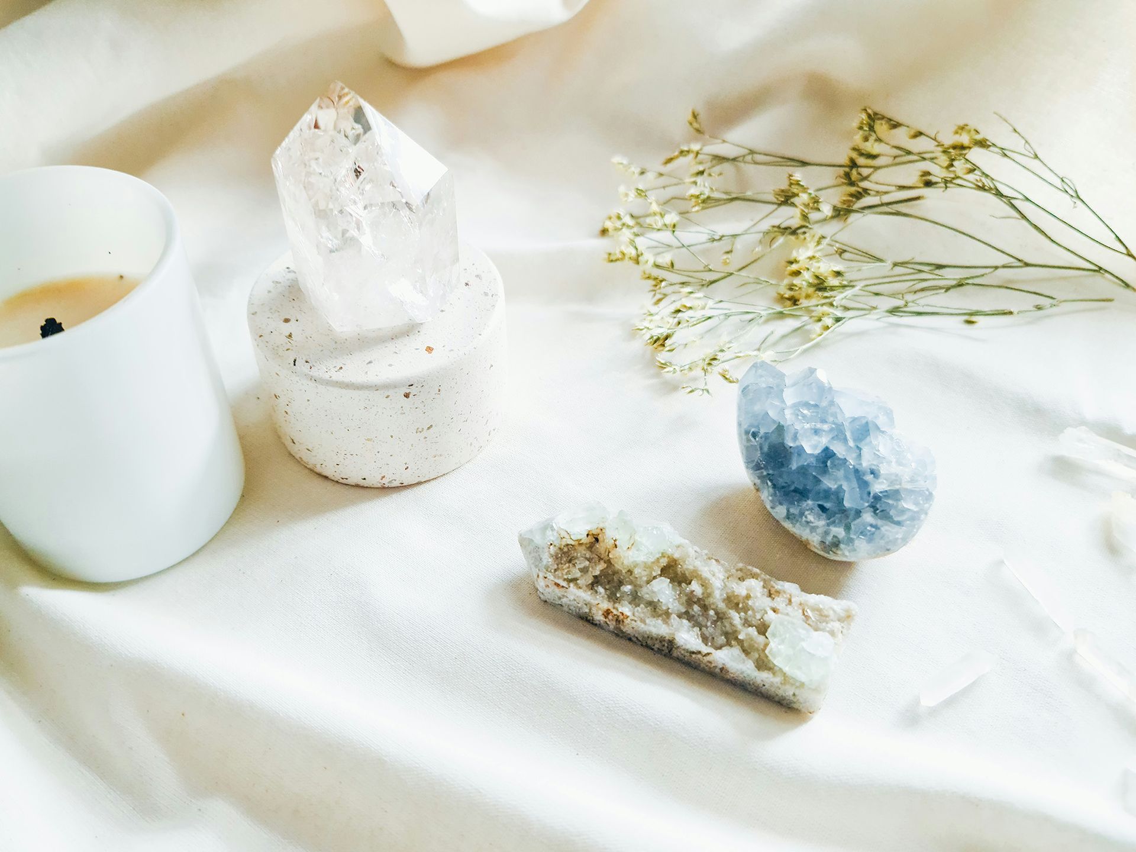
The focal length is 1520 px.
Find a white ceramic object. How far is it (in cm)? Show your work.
Pixel: (383, 380)
Opposite edges: (262, 377), (503, 382)
Size in pixels = sqrt((503 - 262)^2 + (382 - 377)^2) = 241 px
Actual size ≈ 7.3 cm
Depth = focal length * actual size / size in pixels = 1520 * 7.3 / 241 = 46.0 cm
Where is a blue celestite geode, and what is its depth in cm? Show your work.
Pixel: (830, 464)
Opposite edges: (742, 382), (910, 536)
Size in pixels = sqrt((910 - 742)^2 + (536 - 382)^2) = 228 px
Actual size ≈ 6.6 cm
Depth = focal length * actual size / size in pixels = 1520 * 6.6 / 228 = 44.0 cm
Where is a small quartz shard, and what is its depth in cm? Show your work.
Pixel: (690, 602)
Opposite edges: (522, 534), (833, 664)
Size in pixels = sqrt((833 - 522)^2 + (664 - 534)^2) = 337 px
Actual size ≈ 9.5 cm
Depth = focal length * actual size / size in pixels = 1520 * 9.5 / 337 = 42.8 cm
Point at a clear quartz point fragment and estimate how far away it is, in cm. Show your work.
Pixel: (366, 217)
Opposite edges: (323, 97), (407, 322)
Size in pixels = sqrt((407 - 323)^2 + (322 - 97)^2) = 240 px
Actual size ≈ 7.1 cm
Depth = focal length * actual size / size in pixels = 1520 * 7.1 / 240 = 45.0 cm
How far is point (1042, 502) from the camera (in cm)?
47.3
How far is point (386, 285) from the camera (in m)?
0.454
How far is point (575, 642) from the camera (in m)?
0.436
